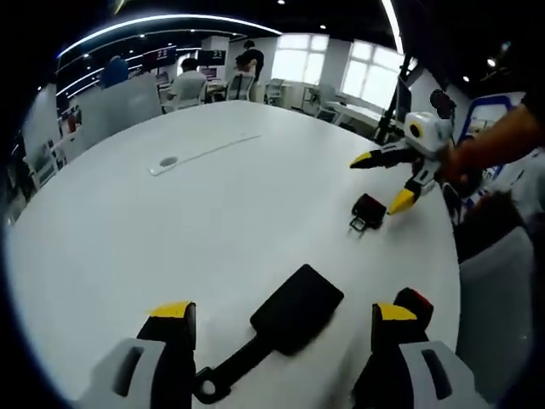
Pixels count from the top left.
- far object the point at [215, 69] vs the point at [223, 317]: The point at [215, 69].
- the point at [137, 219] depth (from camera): 199mm.
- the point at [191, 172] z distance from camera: 297mm.
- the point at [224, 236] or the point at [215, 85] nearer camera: The point at [224, 236].
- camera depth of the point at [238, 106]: 805mm.
